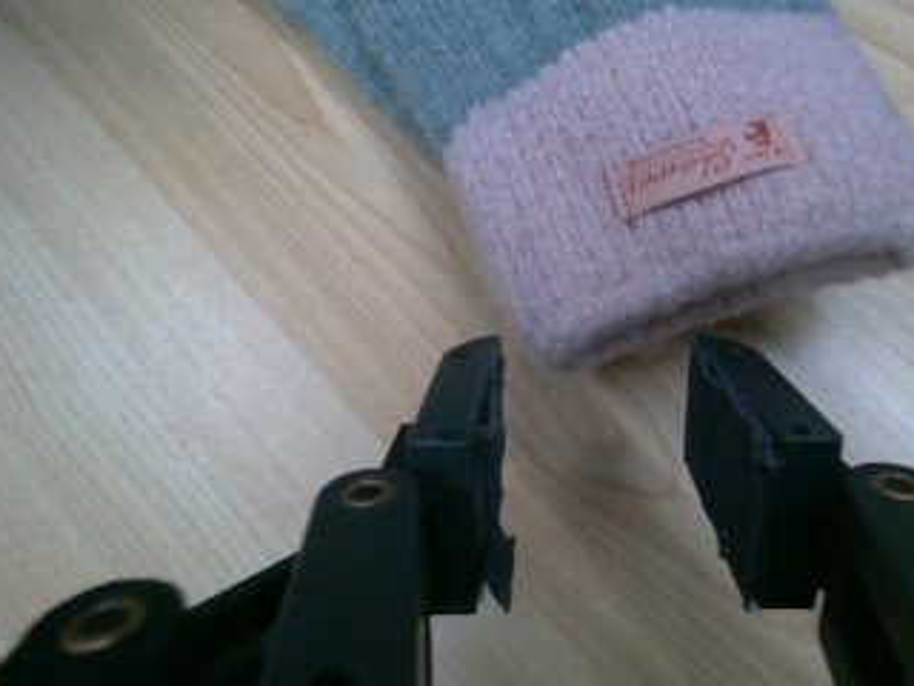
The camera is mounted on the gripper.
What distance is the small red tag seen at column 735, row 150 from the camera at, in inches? around 4.0 in
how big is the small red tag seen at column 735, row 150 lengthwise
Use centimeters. around 3.1 cm
